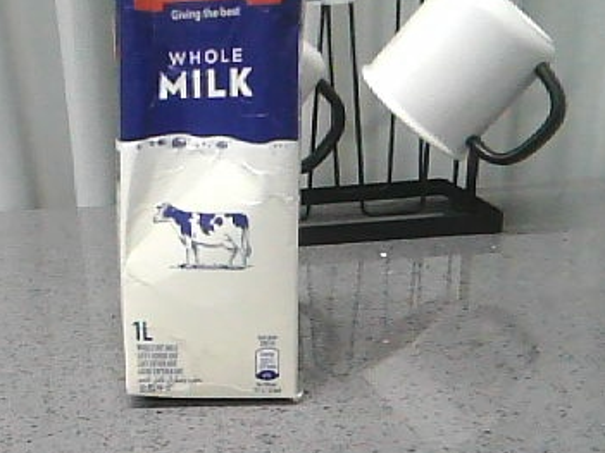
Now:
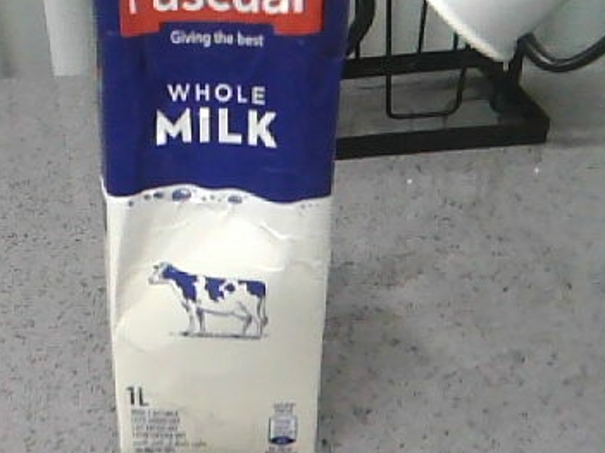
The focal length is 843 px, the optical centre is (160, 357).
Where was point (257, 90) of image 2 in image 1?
[236, 51]
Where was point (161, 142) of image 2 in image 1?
[163, 98]
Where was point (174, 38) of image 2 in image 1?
[174, 16]
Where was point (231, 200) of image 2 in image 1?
[219, 145]
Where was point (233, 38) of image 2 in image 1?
[217, 12]
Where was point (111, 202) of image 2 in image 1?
[123, 148]
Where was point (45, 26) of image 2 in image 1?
[73, 167]
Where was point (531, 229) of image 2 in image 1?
[488, 277]
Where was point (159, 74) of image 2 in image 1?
[162, 44]
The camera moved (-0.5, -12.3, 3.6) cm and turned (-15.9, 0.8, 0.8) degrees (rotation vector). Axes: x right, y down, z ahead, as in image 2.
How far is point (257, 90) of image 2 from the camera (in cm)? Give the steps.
In image 1: (236, 51)
Lens distortion: small
Without the rotation = (236, 51) rotated by (15.9, -0.8, -0.8) degrees = (228, -253)
Parallax in y = -253 - 90 = -343 px
Pixels from centre = -253 - 357 = -610 px
Depth = (focal length * move down - pixels from centre * move ahead) / parallax = (843 * (-12.3) - (-610) * 3.6) / (-343) = (-10368.9 - (-2196)) / (-343) = -8172.9 / (-343) = 23.8 cm
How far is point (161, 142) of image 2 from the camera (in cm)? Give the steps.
In image 1: (163, 98)
Lens distortion: small
Without the rotation = (163, 98) rotated by (15.9, -0.8, -0.8) degrees = (145, -190)
Parallax in y = -190 - 142 = -332 px
Pixels from centre = -190 - 357 = -547 px
Depth = (focal length * move down - pixels from centre * move ahead) / parallax = (843 * (-12.3) - (-547) * 3.6) / (-332) = (-10368.9 - (-1969.2)) / (-332) = -8399.7 / (-332) = 25.3 cm
